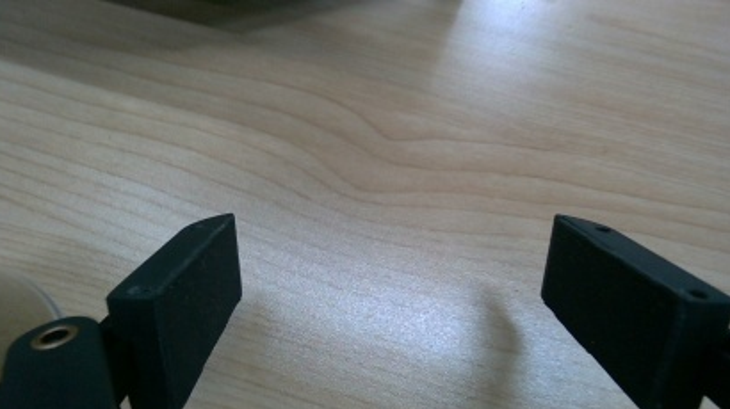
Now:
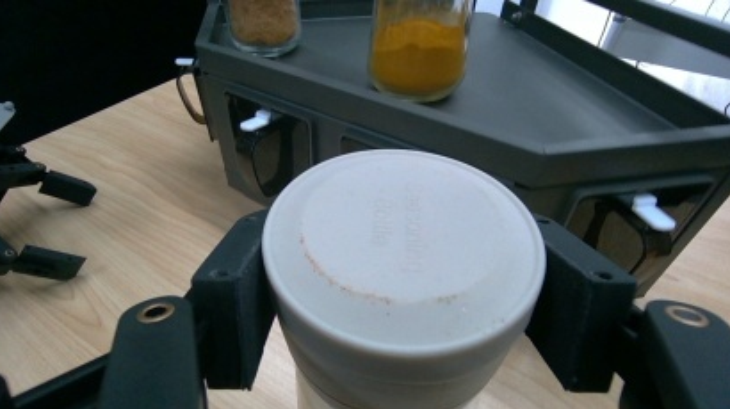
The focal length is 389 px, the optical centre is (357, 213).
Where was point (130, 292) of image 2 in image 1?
out of view
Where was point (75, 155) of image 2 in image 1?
out of view
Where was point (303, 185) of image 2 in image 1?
out of view
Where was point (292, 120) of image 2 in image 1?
out of view
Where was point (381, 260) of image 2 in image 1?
out of view
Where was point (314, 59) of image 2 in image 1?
out of view
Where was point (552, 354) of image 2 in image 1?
on the gripper
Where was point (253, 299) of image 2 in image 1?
on the gripper
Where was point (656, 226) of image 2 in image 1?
out of view
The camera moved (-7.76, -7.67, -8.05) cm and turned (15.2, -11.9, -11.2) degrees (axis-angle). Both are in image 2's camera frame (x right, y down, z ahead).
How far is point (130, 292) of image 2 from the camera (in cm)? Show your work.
In image 1: out of view, so can't triangulate
Estimated depth ≈ 29.5 cm
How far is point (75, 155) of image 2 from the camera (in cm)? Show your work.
In image 1: out of view, so can't triangulate
Estimated depth ≈ 42.8 cm
